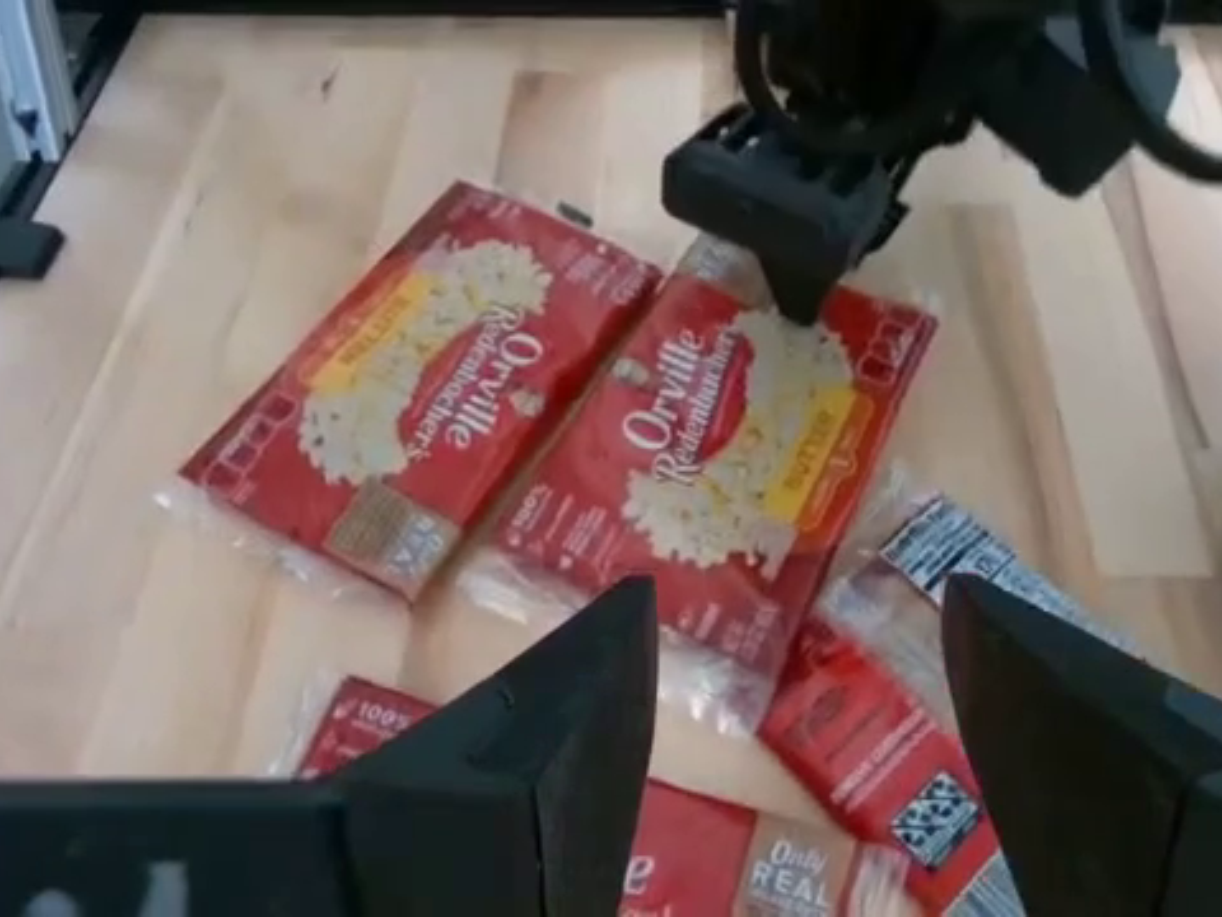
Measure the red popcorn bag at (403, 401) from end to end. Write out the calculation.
Real size ~ 15.9 cm
Opposite edges: (290, 543), (551, 216)
Apparent size = sqrt((551 - 290)**2 + (543 - 216)**2) = 418 px
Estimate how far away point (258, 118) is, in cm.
38.5
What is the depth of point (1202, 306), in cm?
34.2
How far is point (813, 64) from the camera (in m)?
0.244
